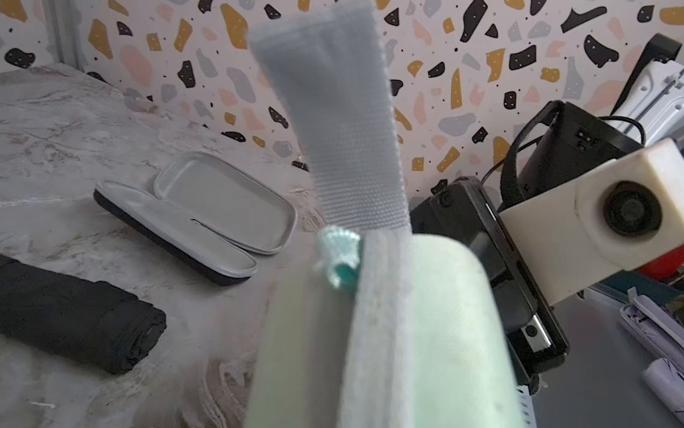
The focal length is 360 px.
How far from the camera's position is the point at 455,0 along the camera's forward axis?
57.7 centimetres

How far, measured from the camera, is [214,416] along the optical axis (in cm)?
31.2

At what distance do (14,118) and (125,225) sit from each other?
240mm

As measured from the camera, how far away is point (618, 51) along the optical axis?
53.4 cm

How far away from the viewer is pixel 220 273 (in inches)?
16.52

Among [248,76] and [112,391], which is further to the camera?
[248,76]

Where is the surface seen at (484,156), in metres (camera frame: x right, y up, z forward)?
(0.267, 0.097, 0.658)

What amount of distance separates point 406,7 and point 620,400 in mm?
642

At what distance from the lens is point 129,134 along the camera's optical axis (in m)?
0.62

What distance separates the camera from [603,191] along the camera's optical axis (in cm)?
12.4

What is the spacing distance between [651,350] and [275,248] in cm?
65.1

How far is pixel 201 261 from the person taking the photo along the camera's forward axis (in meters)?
0.42

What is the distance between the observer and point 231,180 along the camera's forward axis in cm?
53.5

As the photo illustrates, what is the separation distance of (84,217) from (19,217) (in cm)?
5.1

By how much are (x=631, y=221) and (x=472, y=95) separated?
0.55 meters

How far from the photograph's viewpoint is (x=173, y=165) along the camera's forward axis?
52.9 centimetres

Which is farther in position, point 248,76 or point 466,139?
point 248,76

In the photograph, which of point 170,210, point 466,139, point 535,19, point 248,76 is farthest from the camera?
point 248,76

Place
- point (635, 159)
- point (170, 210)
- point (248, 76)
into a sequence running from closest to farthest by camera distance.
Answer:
point (635, 159) → point (170, 210) → point (248, 76)

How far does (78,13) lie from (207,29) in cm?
22.7

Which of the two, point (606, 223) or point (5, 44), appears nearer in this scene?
point (606, 223)

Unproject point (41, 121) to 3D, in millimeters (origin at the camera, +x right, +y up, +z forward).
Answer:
(-398, 110, 582)

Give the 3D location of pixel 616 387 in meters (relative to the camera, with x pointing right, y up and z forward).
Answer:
(0.414, -0.243, 0.462)
